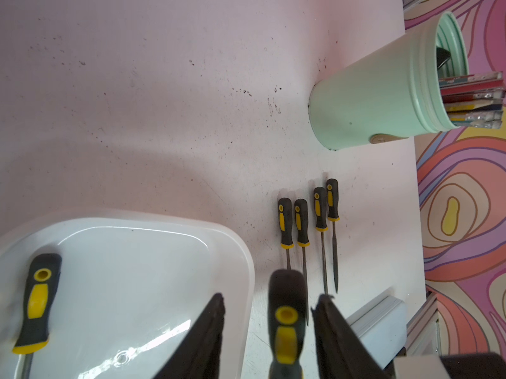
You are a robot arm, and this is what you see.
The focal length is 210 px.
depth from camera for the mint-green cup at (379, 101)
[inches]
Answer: Roughly 9.3 inches from the viewpoint.
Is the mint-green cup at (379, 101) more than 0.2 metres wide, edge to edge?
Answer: No
